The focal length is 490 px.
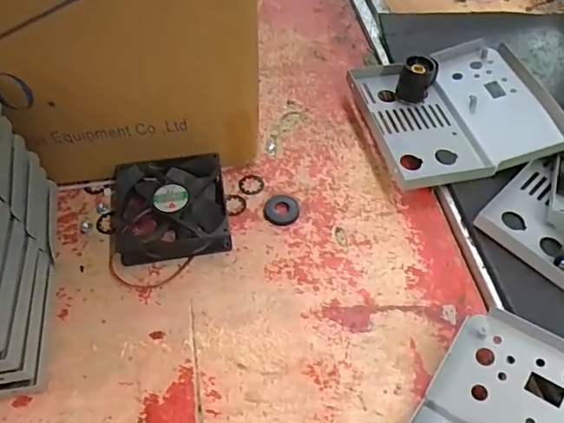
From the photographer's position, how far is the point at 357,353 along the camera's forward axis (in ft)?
1.191

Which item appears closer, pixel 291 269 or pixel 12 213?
pixel 12 213

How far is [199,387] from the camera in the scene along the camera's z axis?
13.52 inches

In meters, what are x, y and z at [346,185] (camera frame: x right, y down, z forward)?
(0.061, -0.025, 0.458)

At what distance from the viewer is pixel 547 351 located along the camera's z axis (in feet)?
1.093

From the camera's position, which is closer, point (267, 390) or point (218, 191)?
point (267, 390)

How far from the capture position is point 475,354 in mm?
342

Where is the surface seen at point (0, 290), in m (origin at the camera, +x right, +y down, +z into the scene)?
(-0.162, 0.046, 0.281)

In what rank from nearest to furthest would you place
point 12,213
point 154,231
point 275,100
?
1. point 12,213
2. point 154,231
3. point 275,100

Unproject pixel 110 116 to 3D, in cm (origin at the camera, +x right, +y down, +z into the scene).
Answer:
(-13.5, -7.5, 38.4)

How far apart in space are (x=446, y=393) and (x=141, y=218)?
0.887 ft

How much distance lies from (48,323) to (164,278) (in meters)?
0.089

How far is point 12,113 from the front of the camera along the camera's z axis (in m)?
0.354

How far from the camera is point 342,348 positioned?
0.364m

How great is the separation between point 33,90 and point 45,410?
22.6 centimetres

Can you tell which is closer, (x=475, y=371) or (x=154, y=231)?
(x=475, y=371)

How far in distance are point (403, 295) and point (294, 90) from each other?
0.262m

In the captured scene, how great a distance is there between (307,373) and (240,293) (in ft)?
0.266

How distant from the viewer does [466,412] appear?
1.075 feet

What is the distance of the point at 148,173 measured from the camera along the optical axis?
0.432m

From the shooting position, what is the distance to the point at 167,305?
381 millimetres

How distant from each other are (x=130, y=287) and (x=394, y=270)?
214 mm

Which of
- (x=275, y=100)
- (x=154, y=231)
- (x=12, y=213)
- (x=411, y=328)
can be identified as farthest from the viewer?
(x=275, y=100)
